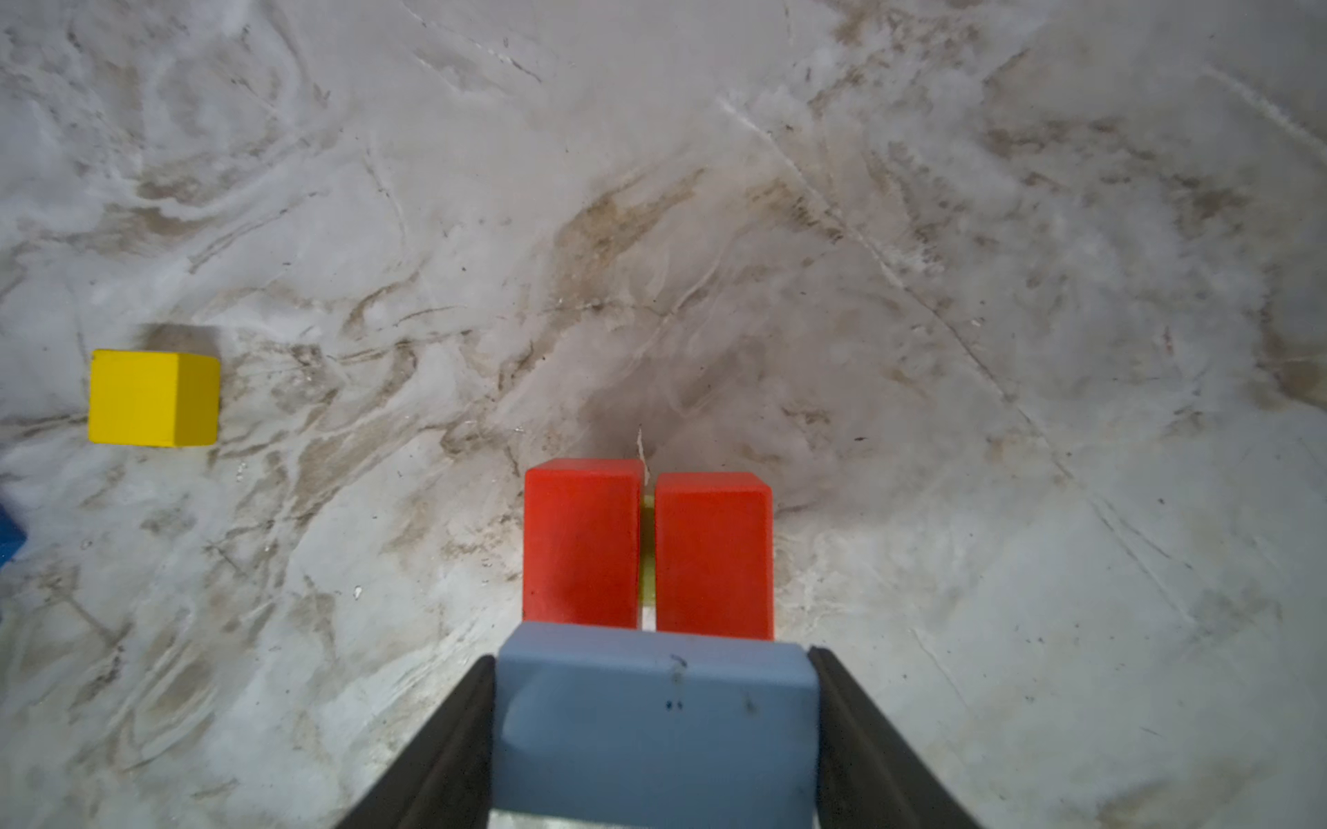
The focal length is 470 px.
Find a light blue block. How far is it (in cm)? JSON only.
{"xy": [647, 729], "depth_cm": 8.6}
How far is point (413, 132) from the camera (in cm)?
16.6
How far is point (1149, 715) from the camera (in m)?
0.154
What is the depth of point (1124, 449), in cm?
15.5
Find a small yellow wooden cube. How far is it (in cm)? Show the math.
Position in the image: (154, 389)
Endpoints: (152, 445), (156, 352)
Apparent size = sqrt((156 - 152)**2 + (445 - 352)**2) = 93 px
Real size ~ 2.9 cm
Depth = focal length * real size / apparent size = 470 * 2.9 / 93 = 14.7 cm
